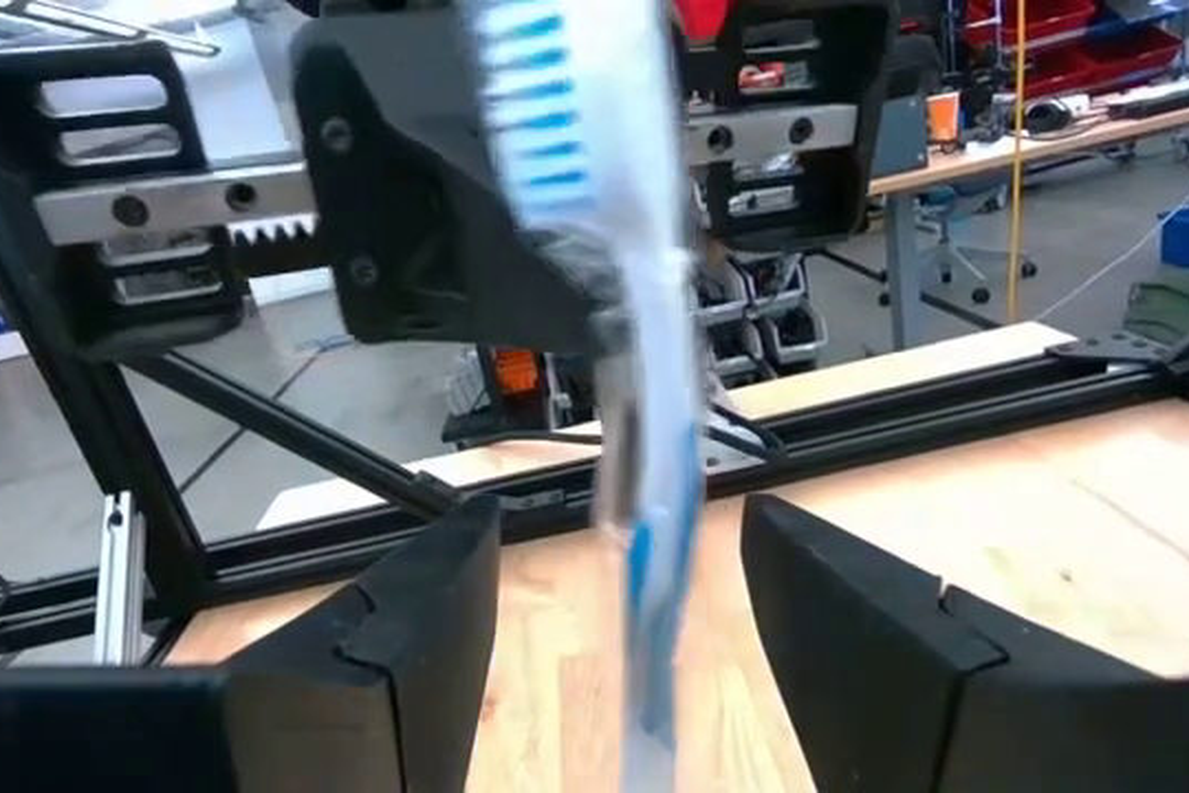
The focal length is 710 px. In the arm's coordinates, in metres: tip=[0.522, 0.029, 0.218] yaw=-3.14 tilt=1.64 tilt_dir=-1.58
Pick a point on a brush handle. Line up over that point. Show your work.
Brush handle: at (648, 472)
Spot straight below the gripper: (620, 519)
Offset right in the picture ≈ 0.005 m
Offset up in the picture ≈ -0.022 m, after correcting for the viewing angle (in raw pixels, the point is above the landing spot)
Picture right, in the arm's axes = (cos(yaw), sin(yaw)) = (cos(-3.14), sin(-3.14)) = (-1.000, -0.002)
Picture up, in the arm's axes = (-sin(yaw), cos(yaw)) = (0.002, -1.000)
Move = offset right × picture right + offset up × picture up = 0.005 × (-1.000, -0.002) + (-0.022) × (0.002, -1.000) = (-0.005, 0.022) m
Goal = tip + move = (0.522, 0.029) + (-0.005, 0.022) = (0.517, 0.051) m
Length of the move = √((-0.005)² + 0.022²) = 0.023 m
Lined up before the move (within 0.02 m)? 0.023 ≥ 0.02, so no
